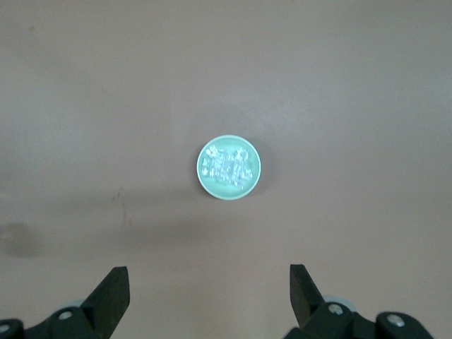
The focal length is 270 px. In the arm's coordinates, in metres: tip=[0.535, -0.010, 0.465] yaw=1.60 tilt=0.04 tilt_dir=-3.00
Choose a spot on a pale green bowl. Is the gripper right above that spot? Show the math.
Pale green bowl: at (223, 190)
Going straight down, the gripper lands at: (221, 182)
Gap right in the image ~ 0.003 m
Gap up in the image ~ -0.018 m
Image right, in the arm's axes = (cos(yaw), sin(yaw)) = (cos(1.60), sin(1.60)) = (-0.029, 1.000)
Image up, in the arm's axes = (-sin(yaw), cos(yaw)) = (-1.000, -0.029)
Move = gap right * image right + gap up * image up = 0.003 * (-0.029, 1.000) + (-0.018) * (-1.000, -0.029) = (0.018, 0.004) m
New position = tip + move = (0.535, -0.010) + (0.018, 0.004) = (0.553, -0.006) m
Distance to move = sqrt(0.018**2 + 0.004**2) = 0.018 m
Lined up (within 0.02 m)? 0.018 < 0.02, so yes
